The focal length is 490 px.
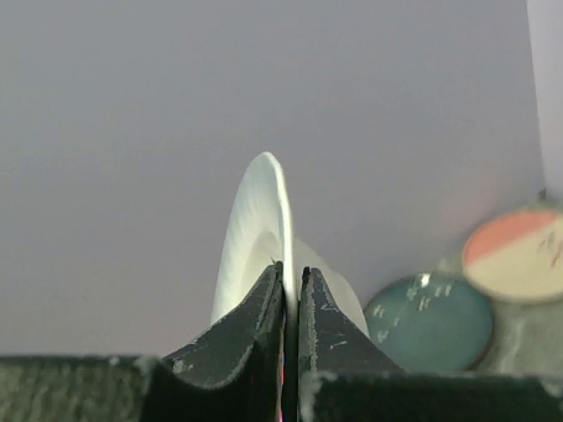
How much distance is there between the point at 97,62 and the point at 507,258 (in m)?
0.676

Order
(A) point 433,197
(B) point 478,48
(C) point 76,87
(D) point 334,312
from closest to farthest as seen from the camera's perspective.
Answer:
(D) point 334,312
(C) point 76,87
(B) point 478,48
(A) point 433,197

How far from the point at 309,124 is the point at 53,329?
42.0 centimetres

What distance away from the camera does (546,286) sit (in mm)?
712

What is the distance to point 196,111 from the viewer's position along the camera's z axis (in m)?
0.592

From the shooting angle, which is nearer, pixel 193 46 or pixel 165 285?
pixel 193 46

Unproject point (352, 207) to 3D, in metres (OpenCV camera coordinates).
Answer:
(0.108, -0.006, 0.734)

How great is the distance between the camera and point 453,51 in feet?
2.311

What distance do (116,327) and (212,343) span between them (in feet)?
2.019

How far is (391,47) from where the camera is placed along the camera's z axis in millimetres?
663

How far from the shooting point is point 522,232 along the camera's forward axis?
0.822m

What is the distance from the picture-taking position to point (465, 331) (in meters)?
0.704

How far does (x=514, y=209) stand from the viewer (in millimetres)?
886

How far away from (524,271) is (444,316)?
0.494ft

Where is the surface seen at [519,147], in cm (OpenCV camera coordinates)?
(42.2, -11.2, 83.0)

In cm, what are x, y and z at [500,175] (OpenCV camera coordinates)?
(39.1, -6.4, 83.7)

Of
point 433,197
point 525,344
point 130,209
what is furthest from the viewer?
point 433,197

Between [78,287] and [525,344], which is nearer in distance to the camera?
[78,287]

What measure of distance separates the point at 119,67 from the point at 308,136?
252 mm

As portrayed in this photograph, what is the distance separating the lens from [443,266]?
0.841m

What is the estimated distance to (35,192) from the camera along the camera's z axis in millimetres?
555

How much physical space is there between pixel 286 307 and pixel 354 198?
636 millimetres

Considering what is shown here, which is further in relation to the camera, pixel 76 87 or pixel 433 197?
pixel 433 197
